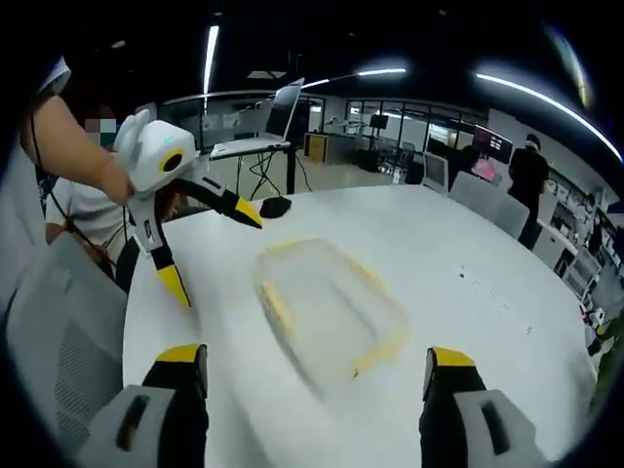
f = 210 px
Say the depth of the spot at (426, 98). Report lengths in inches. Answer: 128.1 inches
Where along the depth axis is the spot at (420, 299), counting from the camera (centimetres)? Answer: 28.8 centimetres
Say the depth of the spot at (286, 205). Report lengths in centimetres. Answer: 49.9 centimetres
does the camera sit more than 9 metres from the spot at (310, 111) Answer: no
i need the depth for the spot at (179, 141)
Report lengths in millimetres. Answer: 145 millimetres
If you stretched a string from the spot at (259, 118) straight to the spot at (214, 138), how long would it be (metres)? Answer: 1.259 metres
